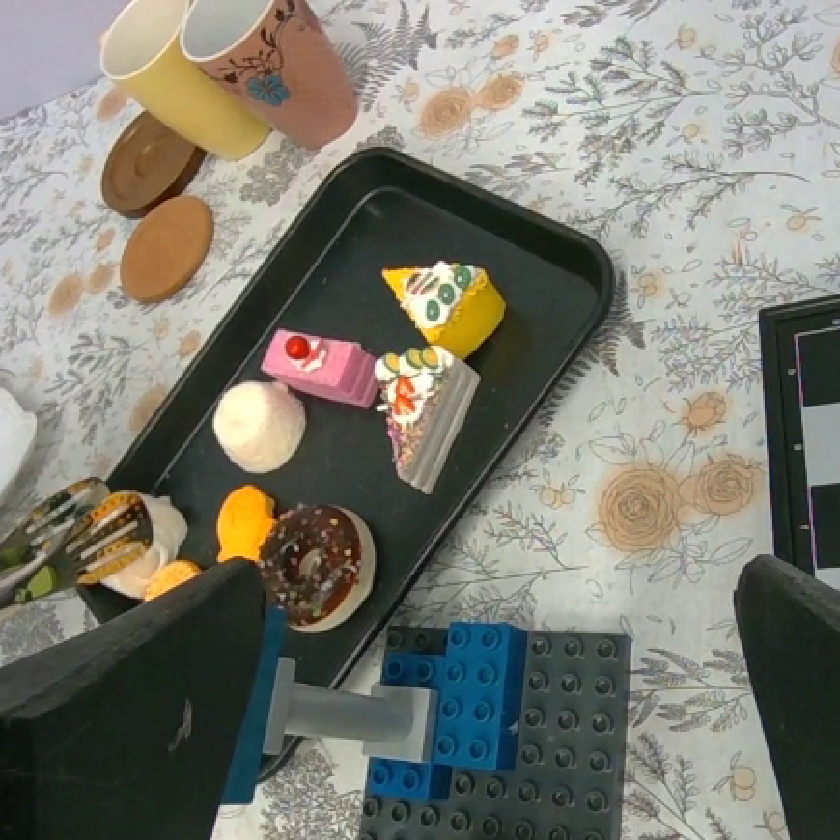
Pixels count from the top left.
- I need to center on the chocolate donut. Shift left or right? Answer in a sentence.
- To line up with the chocolate donut, the gripper must shift left.
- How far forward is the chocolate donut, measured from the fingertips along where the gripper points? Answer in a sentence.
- The chocolate donut lies ahead of the gripper tips, along the gripper axis, by 0.161 meters.
